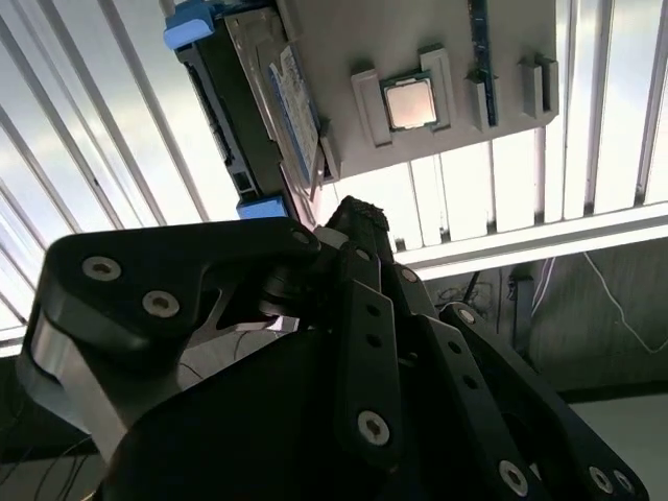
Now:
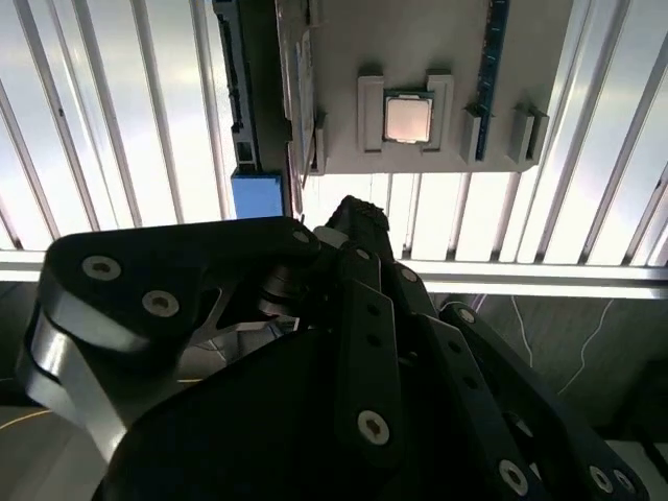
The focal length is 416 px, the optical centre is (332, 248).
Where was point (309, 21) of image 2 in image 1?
[286, 37]
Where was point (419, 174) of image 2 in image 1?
[437, 155]
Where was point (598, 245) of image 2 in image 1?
[653, 181]
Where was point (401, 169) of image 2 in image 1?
[416, 155]
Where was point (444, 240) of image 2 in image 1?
[481, 214]
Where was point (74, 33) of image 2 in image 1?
[90, 111]
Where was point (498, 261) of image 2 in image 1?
[544, 223]
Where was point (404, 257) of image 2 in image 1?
[443, 240]
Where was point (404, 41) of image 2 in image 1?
[387, 29]
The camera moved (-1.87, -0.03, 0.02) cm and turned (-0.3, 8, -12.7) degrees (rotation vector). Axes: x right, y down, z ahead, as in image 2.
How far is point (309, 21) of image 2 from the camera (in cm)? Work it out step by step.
Same point in image 1: (286, 37)
Lens distortion: small
Corrected for the turn = (286, 37) rotated by (0.3, -8, 12.7) degrees = (276, 19)
Shift in x = 276 - 309 = -33 px
Pixels from centre = 276 - 332 = -56 px
Depth = (focal length × move right - pixels from centre × move ahead) / shift = (416 × (-1.87) - (-56) × 0.02) / (-33) = (-777.92 - (-1.12)) / (-33) = -776.8 / (-33) = 23.5 cm
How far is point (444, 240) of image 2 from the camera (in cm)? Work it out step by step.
Same point in image 1: (481, 214)
Lens distortion: small
Corrected for the turn = (481, 214) rotated by (0.3, -8, 12.7) degrees = (423, 239)
Shift in x = 423 - 444 = -21 px
Pixels from centre = 423 - 332 = 91 px
Depth = (focal length × move right - pixels from centre × move ahead) / shift = (416 × (-1.87) - 91 × 0.02) / (-21) = (-777.92 - 1.82) / (-21) = -779.74 / (-21) = 37.1 cm
